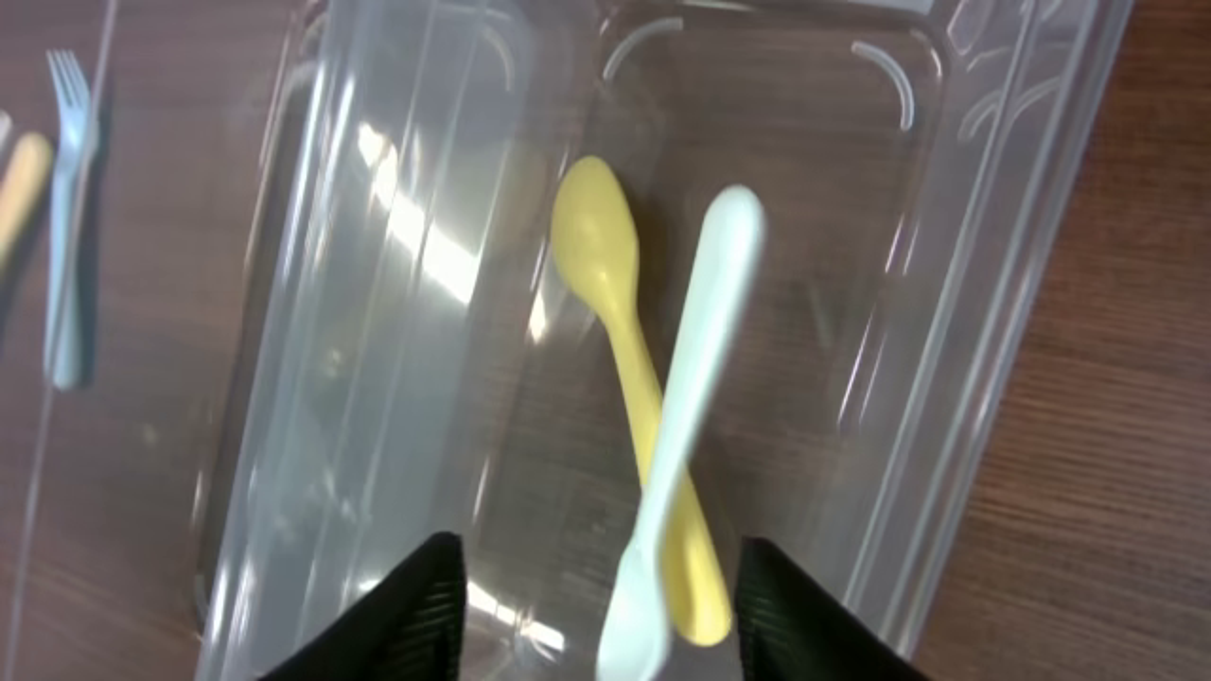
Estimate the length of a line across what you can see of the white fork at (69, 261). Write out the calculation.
True size ≈ 16.3 cm
Endpoints: (68, 388), (72, 54)
Apparent size = √((72 - 68)² + (388 - 54)²) = 334 px
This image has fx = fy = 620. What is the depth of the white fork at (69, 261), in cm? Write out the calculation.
Distance = focal length × true size / apparent size = 620 × 16.3 / 334 = 30.3 cm
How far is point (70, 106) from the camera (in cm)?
29.4
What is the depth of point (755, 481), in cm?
20.0
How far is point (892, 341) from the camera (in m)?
0.19
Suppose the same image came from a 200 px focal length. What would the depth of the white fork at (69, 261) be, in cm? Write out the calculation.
Distance = focal length × true size / apparent size = 200 × 16.3 / 334 = 9.8 cm
